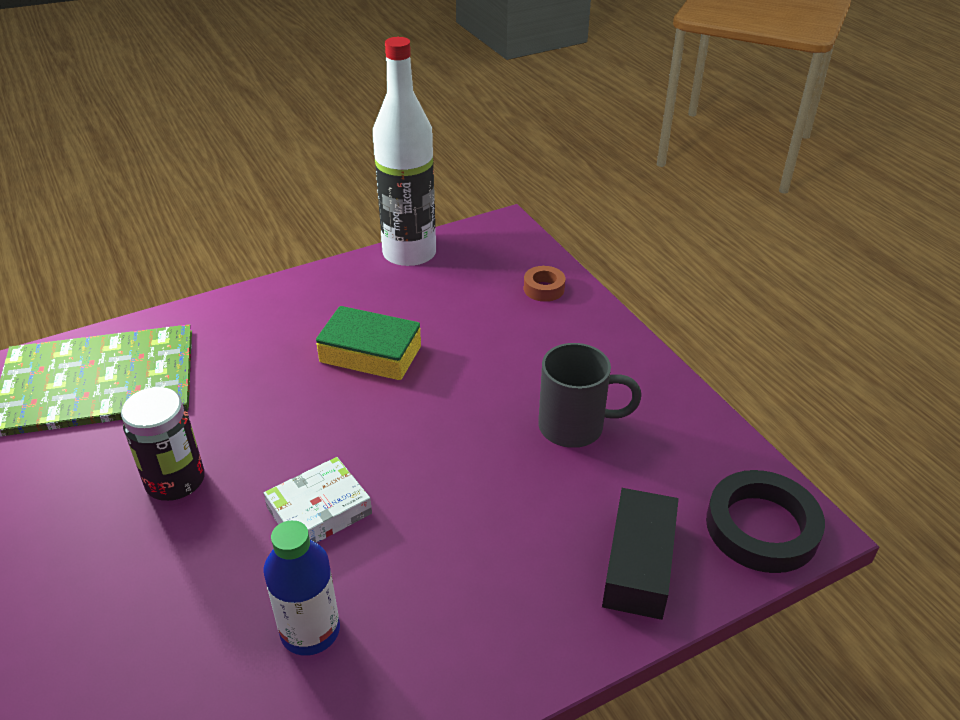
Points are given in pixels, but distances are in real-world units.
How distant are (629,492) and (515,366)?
25.8 centimetres

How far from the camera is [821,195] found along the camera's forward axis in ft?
8.959

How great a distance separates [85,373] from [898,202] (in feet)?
7.883

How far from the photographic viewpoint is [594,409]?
976 mm

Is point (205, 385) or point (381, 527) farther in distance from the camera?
point (205, 385)

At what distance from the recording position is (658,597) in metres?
0.823

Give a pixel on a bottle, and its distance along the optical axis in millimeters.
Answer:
[301,590], 753 millimeters

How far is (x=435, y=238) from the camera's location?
4.186 feet

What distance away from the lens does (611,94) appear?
3243mm

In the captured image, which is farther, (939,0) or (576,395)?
(939,0)

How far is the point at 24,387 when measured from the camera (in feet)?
3.482

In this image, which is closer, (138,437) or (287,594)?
(287,594)

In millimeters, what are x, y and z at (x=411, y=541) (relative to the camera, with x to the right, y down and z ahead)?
(-68, 181, 910)

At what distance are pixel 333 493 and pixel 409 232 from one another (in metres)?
0.437

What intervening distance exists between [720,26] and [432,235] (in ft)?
5.378

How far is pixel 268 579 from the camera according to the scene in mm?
759

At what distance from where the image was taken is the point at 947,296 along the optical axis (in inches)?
92.80

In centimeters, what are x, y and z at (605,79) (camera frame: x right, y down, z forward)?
(45.9, -102.5, 333.7)
